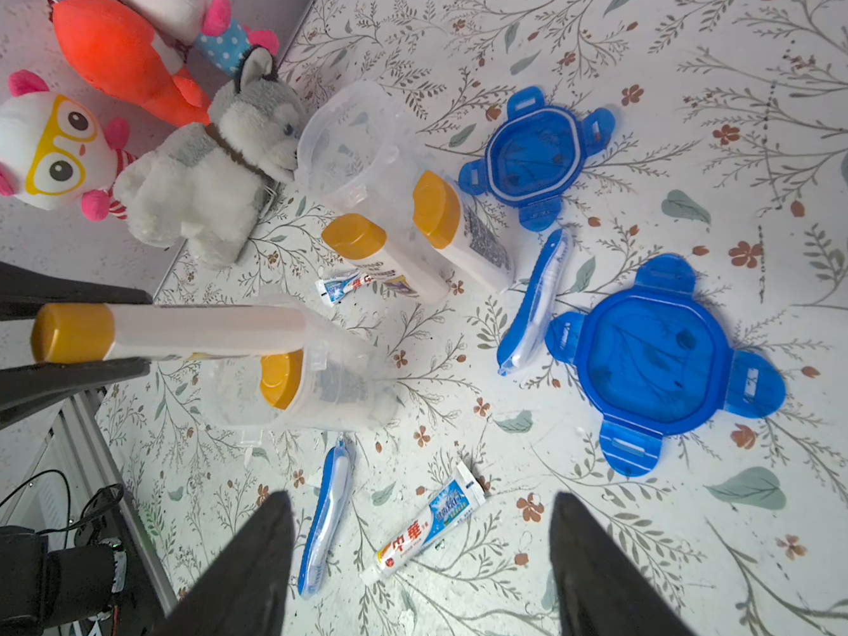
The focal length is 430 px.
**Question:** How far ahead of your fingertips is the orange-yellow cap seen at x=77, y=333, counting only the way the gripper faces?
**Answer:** Around 0.08 m

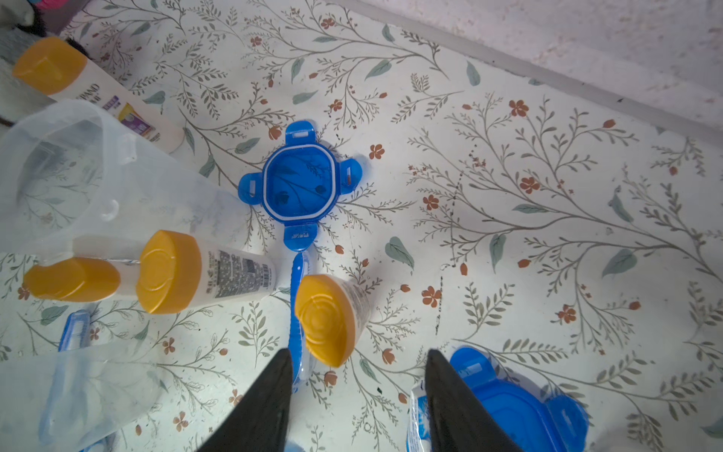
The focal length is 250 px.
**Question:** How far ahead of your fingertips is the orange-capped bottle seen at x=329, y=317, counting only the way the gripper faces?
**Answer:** Around 0.02 m

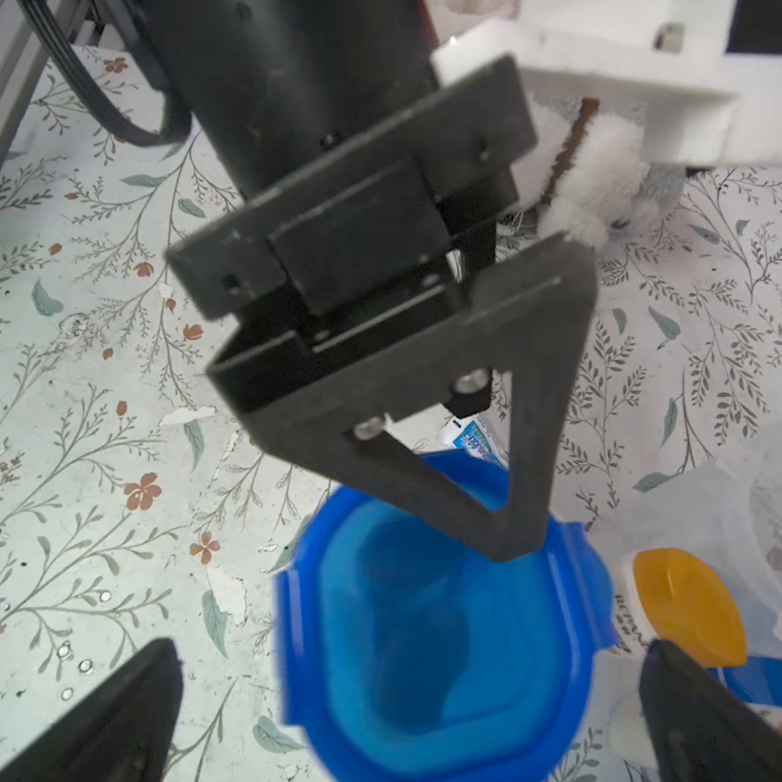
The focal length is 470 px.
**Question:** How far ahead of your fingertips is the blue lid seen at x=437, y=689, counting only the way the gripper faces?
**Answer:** Around 0.02 m

